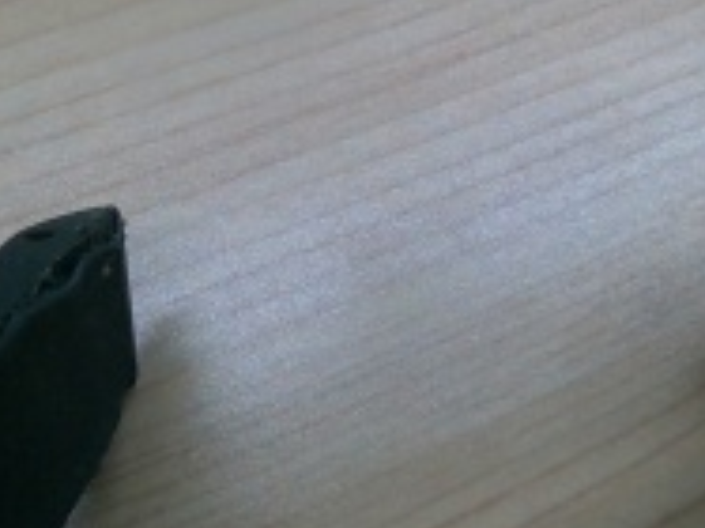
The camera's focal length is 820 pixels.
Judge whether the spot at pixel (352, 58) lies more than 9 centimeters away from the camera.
Yes.
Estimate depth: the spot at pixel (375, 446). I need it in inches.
3.9
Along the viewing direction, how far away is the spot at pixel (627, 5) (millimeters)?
127
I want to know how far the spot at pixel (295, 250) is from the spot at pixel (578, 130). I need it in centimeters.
4.5
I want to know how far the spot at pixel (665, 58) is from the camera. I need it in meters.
0.122
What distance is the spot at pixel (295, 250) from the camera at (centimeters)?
11.0
